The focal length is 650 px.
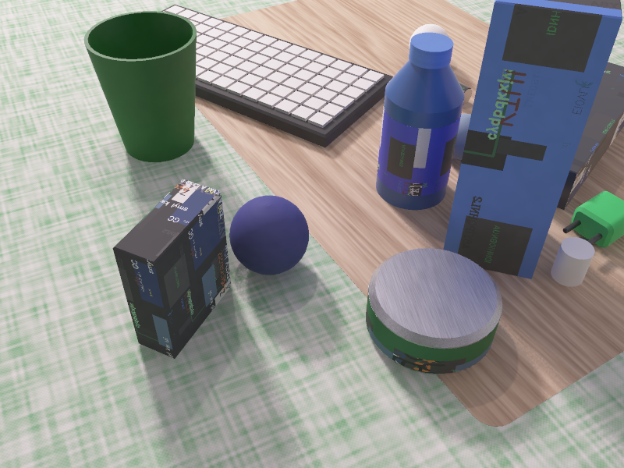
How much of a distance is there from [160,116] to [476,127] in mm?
263

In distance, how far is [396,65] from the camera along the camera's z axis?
70.2 centimetres

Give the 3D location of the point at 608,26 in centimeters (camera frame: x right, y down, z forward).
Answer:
(15.5, -10.9, 34.1)

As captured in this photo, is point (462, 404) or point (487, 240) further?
point (487, 240)

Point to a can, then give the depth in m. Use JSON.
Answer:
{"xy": [432, 310], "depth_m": 0.402}

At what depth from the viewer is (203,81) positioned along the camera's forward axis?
64.2cm

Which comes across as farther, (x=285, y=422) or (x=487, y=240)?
(x=487, y=240)

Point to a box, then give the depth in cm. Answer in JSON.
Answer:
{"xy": [175, 267], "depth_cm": 37.9}

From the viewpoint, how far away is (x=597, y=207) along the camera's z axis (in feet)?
1.618

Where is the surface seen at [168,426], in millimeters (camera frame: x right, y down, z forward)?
(-84, 112, 381)

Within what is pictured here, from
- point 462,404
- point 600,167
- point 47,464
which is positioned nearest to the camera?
point 47,464

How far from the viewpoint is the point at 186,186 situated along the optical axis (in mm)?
405

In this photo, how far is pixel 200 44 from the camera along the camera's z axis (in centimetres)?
69.4

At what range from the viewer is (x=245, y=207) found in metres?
0.448

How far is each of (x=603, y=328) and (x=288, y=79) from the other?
1.214 ft

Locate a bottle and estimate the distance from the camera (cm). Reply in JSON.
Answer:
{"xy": [420, 125], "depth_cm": 47.2}

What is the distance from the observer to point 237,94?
626 millimetres

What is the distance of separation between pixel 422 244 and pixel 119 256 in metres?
0.232

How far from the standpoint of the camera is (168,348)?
0.410 meters

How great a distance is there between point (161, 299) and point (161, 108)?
20.9cm
